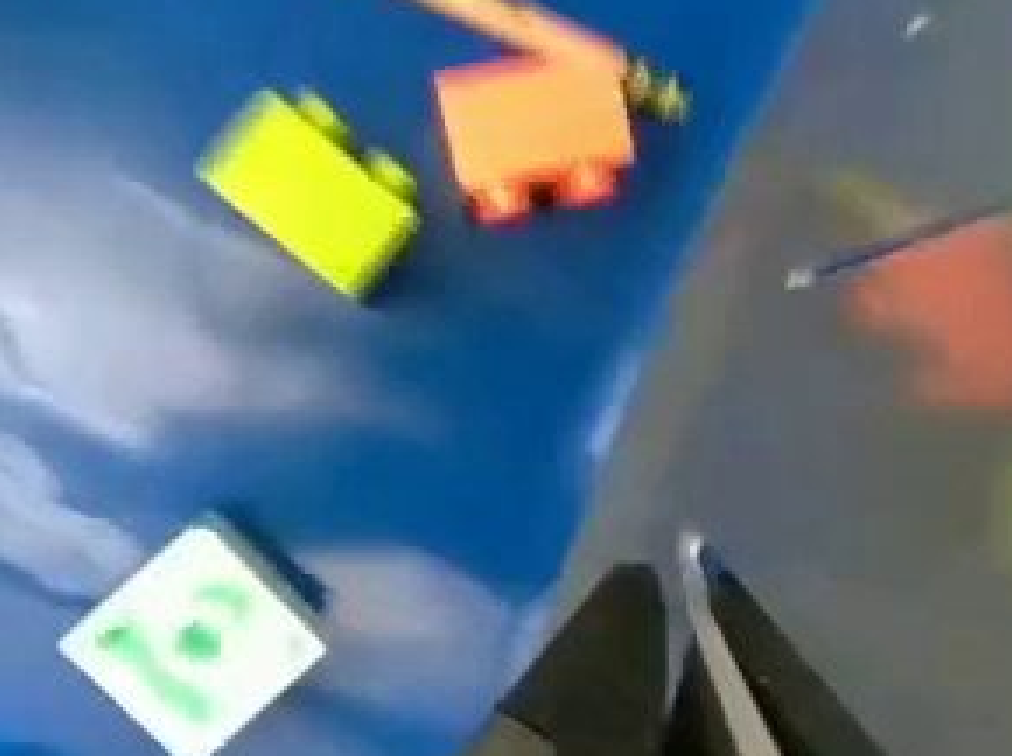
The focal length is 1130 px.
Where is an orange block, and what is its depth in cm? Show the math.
Pixel: (537, 124)
Endpoints: (450, 150), (629, 116)
Size in pixels = √((629 − 450)² + (150 − 116)²) = 182 px
Real size ≈ 3.3 cm
Distance from the camera = focal length × real size / size in pixels = 1130 × 3.3 / 182 = 20.5 cm
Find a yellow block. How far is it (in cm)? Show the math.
Pixel: (288, 176)
Endpoints: (231, 127), (390, 260)
Size in pixels = √((390 − 231)² + (260 − 127)²) = 207 px
Real size ≈ 3.6 cm
Distance from the camera = focal length × real size / size in pixels = 1130 × 3.6 / 207 = 19.7 cm
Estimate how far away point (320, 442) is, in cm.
22.9
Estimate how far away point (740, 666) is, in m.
0.084
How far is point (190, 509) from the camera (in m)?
0.227
